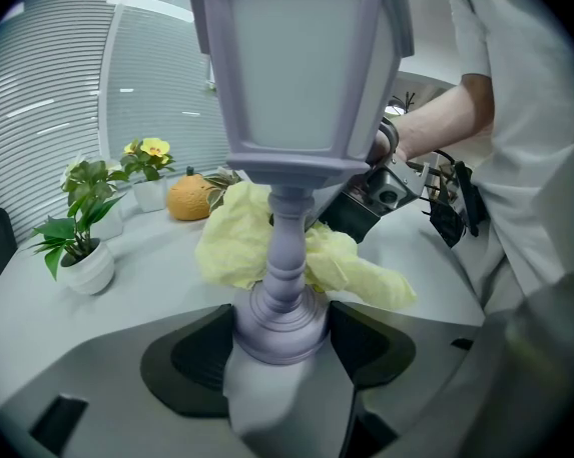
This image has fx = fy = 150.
> Looking at this photo, is the cloth at pixel (233, 243) farther from the camera than the lamp at pixel (288, 273)?
Yes.
> Looking at this photo, is pixel (288, 301) farther from the camera than pixel (323, 293)?
No.
> Looking at this photo, is pixel (271, 279) farther from the camera than pixel (408, 281)?
No.
> Looking at this photo, is pixel (398, 271) farther from the camera than pixel (331, 280)?
Yes.
> distance camera pixel (371, 242)
(in m) A rough figure will do.
Roughly 0.22 m.
> So how far is pixel (323, 293) from the cloth at pixel (233, 243)? (in m) A rough figure will do.
Roughly 0.08 m.
